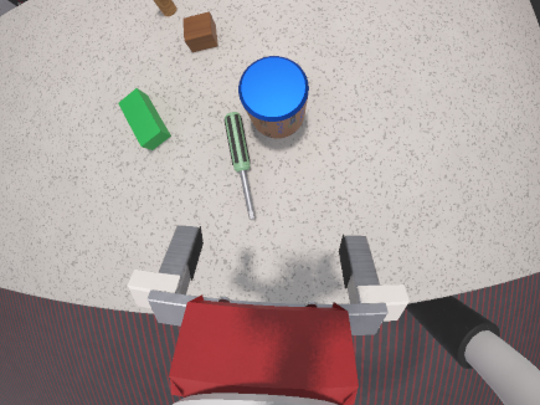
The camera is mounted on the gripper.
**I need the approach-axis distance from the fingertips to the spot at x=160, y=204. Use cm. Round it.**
21 cm.

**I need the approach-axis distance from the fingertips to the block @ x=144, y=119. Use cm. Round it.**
24 cm.

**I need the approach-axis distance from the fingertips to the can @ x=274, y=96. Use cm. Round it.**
18 cm.

